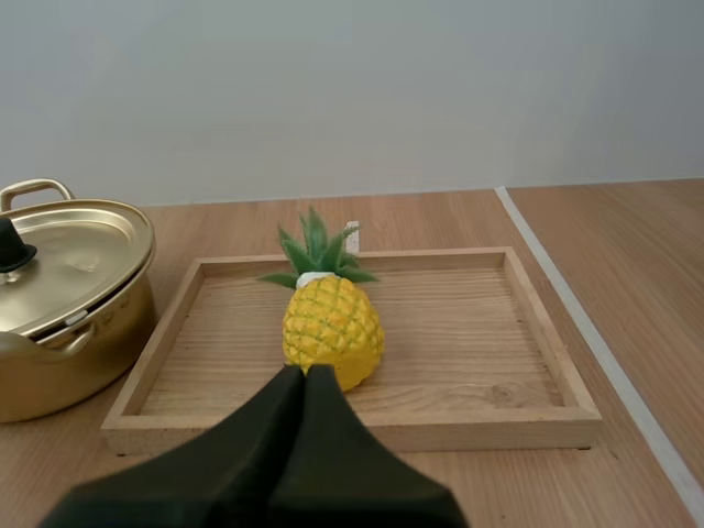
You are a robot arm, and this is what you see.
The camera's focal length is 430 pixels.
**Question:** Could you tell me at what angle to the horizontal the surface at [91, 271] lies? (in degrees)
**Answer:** 5

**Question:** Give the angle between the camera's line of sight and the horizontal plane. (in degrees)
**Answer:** 35

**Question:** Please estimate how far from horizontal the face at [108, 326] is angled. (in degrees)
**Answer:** 77

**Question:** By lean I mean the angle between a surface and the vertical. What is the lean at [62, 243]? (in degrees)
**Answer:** 84

